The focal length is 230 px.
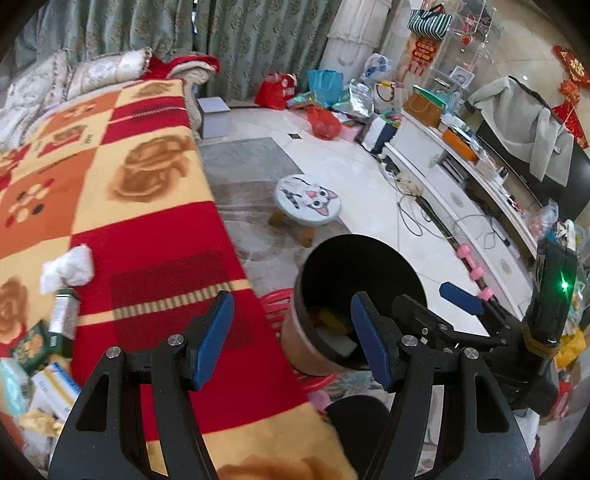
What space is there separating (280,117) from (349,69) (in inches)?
32.96

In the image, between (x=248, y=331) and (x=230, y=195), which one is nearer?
(x=248, y=331)

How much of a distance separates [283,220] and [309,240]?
0.459 feet

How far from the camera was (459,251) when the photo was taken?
115.2cm

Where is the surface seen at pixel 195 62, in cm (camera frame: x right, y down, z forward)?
(-49.9, -92.0, 82.3)

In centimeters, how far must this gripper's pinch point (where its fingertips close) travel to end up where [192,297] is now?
13.6

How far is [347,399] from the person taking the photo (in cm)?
23.8

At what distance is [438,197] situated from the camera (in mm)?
1270

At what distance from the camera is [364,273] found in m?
0.39

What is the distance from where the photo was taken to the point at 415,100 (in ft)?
3.78

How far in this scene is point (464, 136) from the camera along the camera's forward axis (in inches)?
40.15

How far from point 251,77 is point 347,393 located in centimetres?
232.8

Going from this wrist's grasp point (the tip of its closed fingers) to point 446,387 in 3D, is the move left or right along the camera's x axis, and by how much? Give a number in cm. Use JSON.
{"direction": "right", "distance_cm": 6.4}

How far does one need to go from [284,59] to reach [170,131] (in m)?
1.97

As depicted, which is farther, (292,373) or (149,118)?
(149,118)

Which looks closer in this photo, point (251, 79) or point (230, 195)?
point (230, 195)

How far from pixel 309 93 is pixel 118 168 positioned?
1.86m

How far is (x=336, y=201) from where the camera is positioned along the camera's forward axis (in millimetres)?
883

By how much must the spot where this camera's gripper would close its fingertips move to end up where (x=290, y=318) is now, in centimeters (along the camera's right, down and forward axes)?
(-0.2, 7.4, 18.0)

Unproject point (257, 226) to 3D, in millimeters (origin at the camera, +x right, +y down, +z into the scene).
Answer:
(-141, -64, 934)

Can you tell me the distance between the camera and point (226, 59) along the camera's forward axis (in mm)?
1420

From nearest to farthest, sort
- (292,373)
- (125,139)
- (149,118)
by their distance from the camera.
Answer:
(292,373) < (125,139) < (149,118)

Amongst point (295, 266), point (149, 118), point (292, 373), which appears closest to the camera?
point (292, 373)

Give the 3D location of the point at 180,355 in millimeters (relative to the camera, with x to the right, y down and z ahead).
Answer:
(-42, 43, 70)

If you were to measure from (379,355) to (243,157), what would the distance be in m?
1.29

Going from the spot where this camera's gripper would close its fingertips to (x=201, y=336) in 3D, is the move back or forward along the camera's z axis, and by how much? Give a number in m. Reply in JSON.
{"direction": "back", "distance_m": 0.050}

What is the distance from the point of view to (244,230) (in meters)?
0.90
